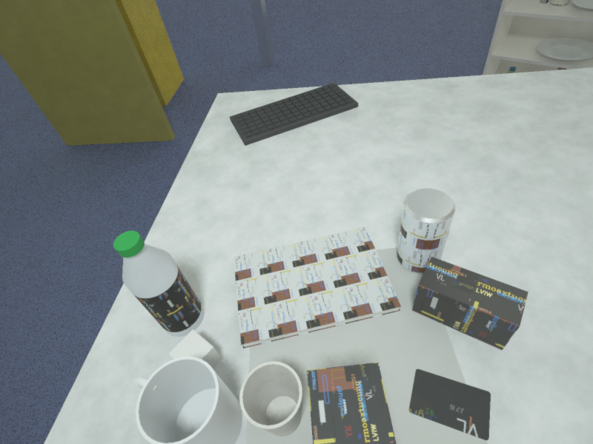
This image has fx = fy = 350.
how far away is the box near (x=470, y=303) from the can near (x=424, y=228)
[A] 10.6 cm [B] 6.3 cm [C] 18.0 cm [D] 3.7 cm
A
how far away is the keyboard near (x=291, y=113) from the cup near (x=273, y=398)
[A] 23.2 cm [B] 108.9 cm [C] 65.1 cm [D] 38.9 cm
C
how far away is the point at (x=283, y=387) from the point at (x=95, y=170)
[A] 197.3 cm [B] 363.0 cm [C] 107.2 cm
A
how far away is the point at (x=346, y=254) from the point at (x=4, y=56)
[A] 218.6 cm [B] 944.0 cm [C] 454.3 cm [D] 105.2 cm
A
